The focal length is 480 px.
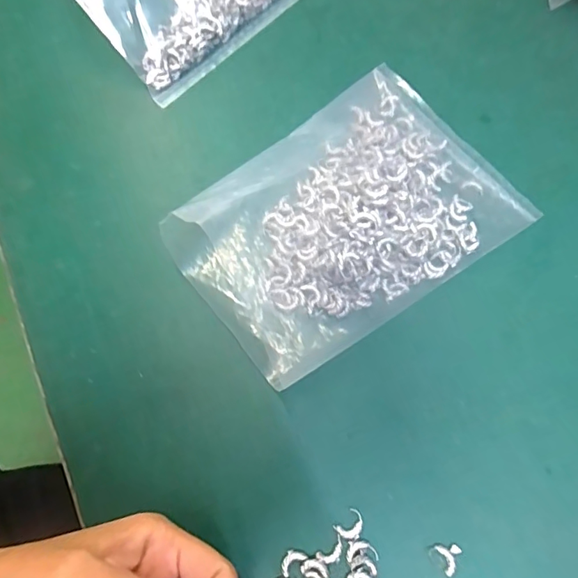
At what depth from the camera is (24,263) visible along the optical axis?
0.985ft

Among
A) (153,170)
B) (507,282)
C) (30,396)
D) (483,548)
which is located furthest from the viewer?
(30,396)

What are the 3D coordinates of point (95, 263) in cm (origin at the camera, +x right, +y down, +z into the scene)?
(-11.8, -1.6, 29.5)

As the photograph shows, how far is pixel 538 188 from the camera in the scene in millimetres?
312

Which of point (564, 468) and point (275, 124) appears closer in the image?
point (564, 468)

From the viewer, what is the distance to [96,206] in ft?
1.015

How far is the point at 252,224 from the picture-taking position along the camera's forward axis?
0.300m

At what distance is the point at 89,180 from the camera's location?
1.034ft

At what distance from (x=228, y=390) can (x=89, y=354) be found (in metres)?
0.083

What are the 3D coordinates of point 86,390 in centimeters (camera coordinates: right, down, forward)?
(-11.2, 5.6, 26.8)

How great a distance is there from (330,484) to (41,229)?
230 millimetres

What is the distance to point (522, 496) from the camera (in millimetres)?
253

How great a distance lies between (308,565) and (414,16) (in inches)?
14.54

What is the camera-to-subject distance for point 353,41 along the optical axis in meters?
0.352

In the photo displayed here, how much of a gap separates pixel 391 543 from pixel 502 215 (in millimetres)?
202

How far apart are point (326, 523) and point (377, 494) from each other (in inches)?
1.19

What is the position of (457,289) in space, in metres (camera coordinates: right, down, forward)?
(0.098, 0.001, 0.282)

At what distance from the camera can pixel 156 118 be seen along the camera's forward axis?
33.0 cm

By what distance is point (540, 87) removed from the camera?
338 millimetres

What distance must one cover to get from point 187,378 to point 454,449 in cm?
15.1

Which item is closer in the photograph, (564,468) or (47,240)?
(564,468)

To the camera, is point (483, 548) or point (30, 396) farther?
point (30, 396)

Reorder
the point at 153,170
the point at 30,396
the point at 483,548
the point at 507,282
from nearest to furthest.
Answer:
the point at 483,548
the point at 507,282
the point at 153,170
the point at 30,396
